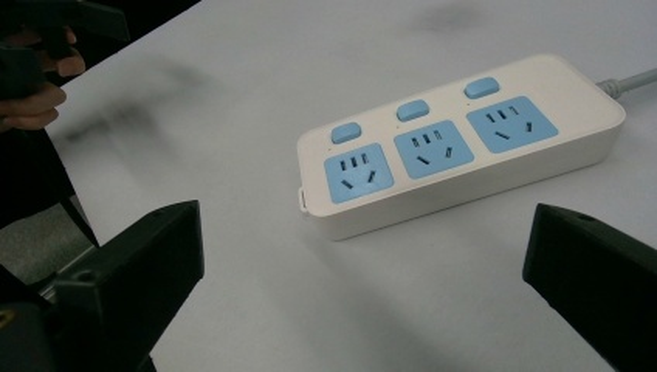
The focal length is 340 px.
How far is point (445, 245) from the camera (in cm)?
17.7
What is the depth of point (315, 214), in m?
0.178
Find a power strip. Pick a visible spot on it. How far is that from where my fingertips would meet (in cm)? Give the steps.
Where the fingertips would meet: pixel (354, 205), depth: about 11.2 cm
Power strip: pixel (467, 143), depth: about 17.6 cm
Forward = object depth - fingertip depth = 17.6 - 11.2 = 6.4 cm
Right of the fingertips: about 6.4 cm
Down from the fingertips: about -2.9 cm
Distance = sqrt(forward^2 + right^2 + down^2) = sqrt(6.4^2 + 6.4^2 + (-2.9)^2) = 9.5 cm
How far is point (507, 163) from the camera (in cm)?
16.6
